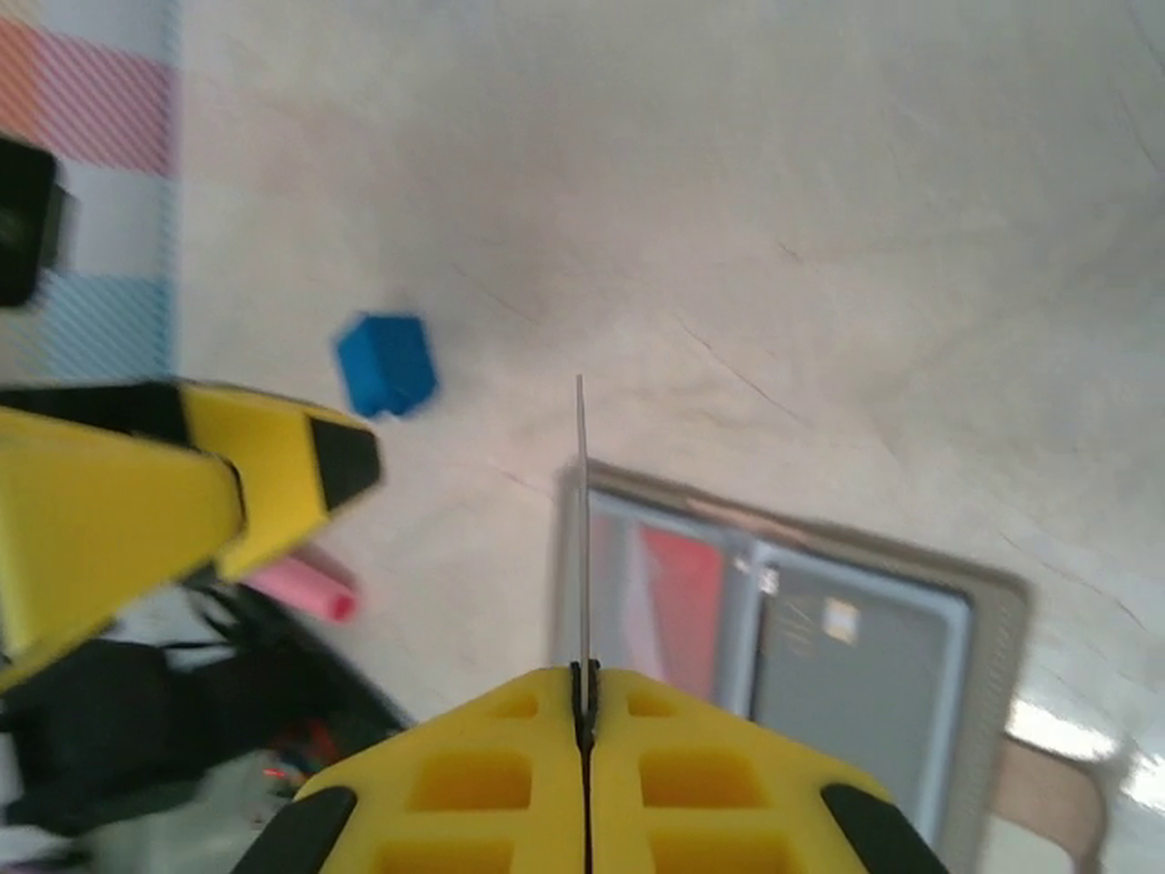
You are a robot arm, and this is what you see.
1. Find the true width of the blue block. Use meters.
0.040m
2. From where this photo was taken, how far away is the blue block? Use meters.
0.324m
